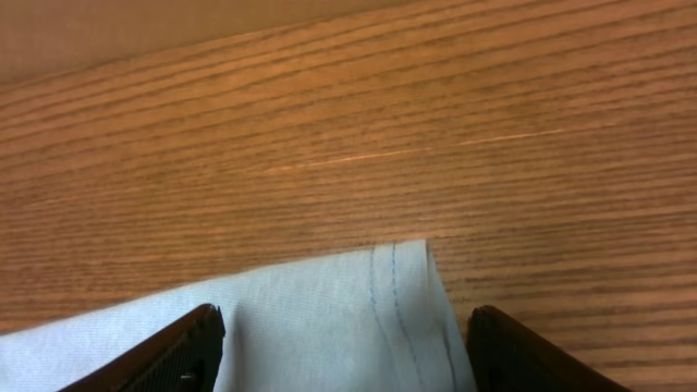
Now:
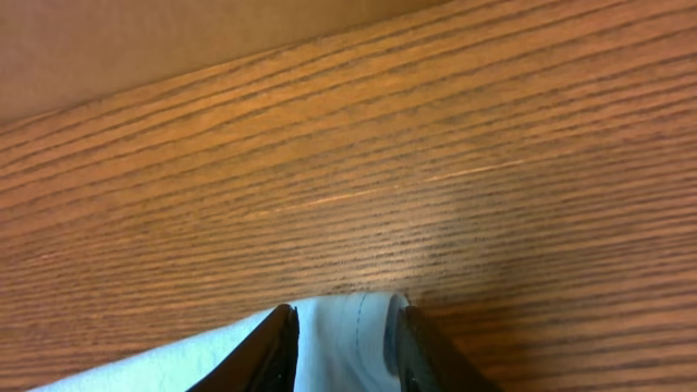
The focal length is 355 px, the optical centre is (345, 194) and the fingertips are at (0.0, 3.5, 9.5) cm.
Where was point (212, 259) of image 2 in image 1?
[227, 211]
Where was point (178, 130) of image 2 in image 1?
[203, 88]
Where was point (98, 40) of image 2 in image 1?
out of view
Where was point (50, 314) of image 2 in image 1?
[46, 258]
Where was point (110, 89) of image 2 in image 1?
[140, 50]
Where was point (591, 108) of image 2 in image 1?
[635, 84]
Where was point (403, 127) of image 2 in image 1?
[437, 94]
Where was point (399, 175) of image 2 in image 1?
[431, 138]
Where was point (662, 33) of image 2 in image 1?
out of view
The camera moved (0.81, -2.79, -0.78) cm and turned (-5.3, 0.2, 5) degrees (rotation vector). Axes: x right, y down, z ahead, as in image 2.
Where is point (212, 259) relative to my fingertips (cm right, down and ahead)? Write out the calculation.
Same point in image 1: (227, 211)
Lens distortion: small
Without the rotation = (227, 211) rotated by (5.3, -0.2, -5) degrees = (226, 188)
Parallax in y = 188 - 259 = -71 px
Pixels from centre = 188 - 194 = -6 px
Depth = (focal length × move down - pixels from centre × move ahead) / parallax = (355 × (-2.79) - (-6) × (-0.78)) / (-71) = (-990.45 - 4.68) / (-71) = -995.13 / (-71) = 14.0 cm
Right of the camera = (x - centre x) × depth / focal length = (212 - 345) × 14.0 / 355 = -5.2 cm
Down from the camera = (y - centre y) × depth / focal length = (259 - 194) × 14.0 / 355 = 2.6 cm
Offset = (right, down, depth) - fingertips = (-5.2, 2.6, 14.0) - (0.0, 3.5, 9.5) = (-5.2, -0.9, 4.5) cm
Between the fingers? no
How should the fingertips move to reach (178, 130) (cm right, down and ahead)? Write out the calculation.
Same point in image 1: (203, 88)
Lens distortion: small
Without the rotation = (203, 88) rotated by (5.3, -0.2, -5) degrees = (187, 64)
Parallax in y = 64 - 130 = -66 px
Pixels from centre = 64 - 194 = -130 px
Depth = (focal length × move down - pixels from centre × move ahead) / parallax = (355 × (-2.79) - (-130) × (-0.78)) / (-66) = (-990.45 - 101.4) / (-66) = -1091.85 / (-66) = 16.5 cm
Right of the camera = (x - centre x) × depth / focal length = (178 - 345) × 16.5 / 355 = -7.8 cm
Down from the camera = (y - centre y) × depth / focal length = (130 - 194) × 16.5 / 355 = -3.0 cm
Offset = (right, down, depth) - fingertips = (-7.8, -3.0, 16.5) - (0.0, 3.5, 9.5) = (-7.8, -6.5, 7.0) cm
Between the fingers? no
